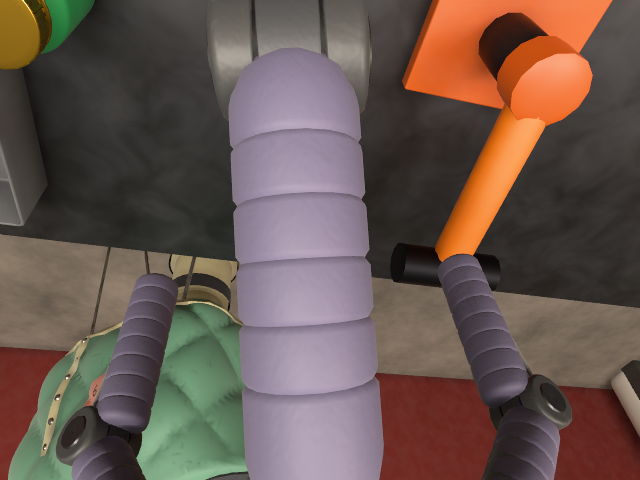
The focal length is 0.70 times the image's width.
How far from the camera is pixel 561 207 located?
1.670 ft

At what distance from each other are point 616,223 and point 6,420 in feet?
7.458

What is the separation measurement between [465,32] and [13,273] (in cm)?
193.9

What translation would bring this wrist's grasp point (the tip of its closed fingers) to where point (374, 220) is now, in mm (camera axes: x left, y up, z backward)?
(-65, 12, -374)

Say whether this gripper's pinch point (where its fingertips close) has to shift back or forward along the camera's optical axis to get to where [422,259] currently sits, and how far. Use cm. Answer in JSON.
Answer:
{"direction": "forward", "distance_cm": 25.4}

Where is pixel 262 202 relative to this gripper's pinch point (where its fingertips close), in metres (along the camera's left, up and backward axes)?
(0.001, -0.006, 0.091)

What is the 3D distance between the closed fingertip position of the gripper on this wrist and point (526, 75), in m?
0.227

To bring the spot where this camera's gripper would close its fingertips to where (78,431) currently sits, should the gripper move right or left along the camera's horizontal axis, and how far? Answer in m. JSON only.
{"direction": "left", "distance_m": 0.055}

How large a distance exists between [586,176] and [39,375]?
2305 millimetres

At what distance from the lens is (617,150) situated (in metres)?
0.458

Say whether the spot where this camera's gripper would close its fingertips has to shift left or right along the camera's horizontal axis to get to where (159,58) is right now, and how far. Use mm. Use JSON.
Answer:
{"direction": "left", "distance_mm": 125}

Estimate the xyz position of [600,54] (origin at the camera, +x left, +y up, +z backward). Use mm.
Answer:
(-238, 157, -385)

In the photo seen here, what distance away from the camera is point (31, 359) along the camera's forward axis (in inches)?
82.25

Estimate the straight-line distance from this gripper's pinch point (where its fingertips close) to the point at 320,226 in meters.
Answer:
0.092

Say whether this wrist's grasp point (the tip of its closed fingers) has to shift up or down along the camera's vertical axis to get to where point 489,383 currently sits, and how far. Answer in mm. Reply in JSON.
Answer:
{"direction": "down", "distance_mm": 47}

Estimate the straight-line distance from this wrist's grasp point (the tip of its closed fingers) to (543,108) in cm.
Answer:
24.2

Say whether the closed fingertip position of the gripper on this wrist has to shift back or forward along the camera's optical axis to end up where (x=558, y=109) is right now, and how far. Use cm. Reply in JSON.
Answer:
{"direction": "forward", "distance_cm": 17.1}

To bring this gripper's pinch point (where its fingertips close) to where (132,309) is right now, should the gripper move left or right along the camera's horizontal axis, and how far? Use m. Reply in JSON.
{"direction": "left", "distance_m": 0.052}

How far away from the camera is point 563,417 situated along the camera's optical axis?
113mm

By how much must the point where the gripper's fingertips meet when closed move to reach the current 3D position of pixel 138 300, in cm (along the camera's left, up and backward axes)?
(5.1, -2.8, -0.6)
